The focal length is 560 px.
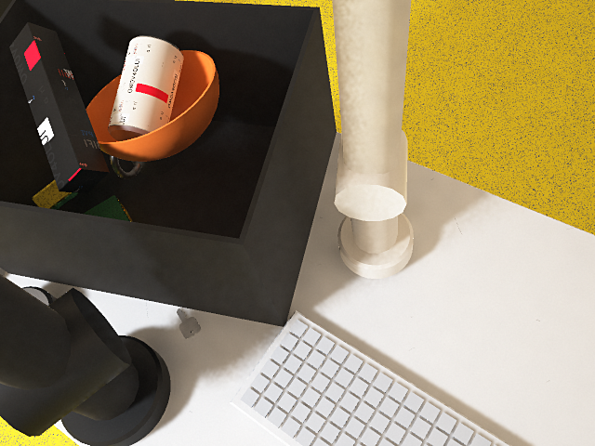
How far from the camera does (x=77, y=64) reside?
808 mm

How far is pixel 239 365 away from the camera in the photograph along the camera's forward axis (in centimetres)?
65.8

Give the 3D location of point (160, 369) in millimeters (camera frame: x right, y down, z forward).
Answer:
(-157, 167, 636)

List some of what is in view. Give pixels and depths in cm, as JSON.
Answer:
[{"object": "box", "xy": [58, 111], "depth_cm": 59.9}, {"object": "key", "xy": [188, 325], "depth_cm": 68.9}, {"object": "can", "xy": [146, 87], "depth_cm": 64.2}]

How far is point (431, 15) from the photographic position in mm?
1772

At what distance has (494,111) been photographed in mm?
1553

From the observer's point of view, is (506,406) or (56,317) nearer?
(56,317)

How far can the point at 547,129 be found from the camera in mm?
1499

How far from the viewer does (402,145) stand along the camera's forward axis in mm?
550

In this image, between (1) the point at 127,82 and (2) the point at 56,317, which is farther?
(1) the point at 127,82

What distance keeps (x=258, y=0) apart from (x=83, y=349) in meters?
1.686

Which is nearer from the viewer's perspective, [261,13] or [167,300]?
[261,13]

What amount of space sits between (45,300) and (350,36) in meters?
0.526

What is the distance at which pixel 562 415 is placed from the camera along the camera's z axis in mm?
581

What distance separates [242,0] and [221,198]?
4.549 feet

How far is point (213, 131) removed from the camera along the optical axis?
0.838 metres

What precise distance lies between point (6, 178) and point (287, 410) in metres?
0.473

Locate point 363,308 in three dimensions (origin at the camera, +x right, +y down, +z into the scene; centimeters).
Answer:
(8.0, 10.2, 67.0)
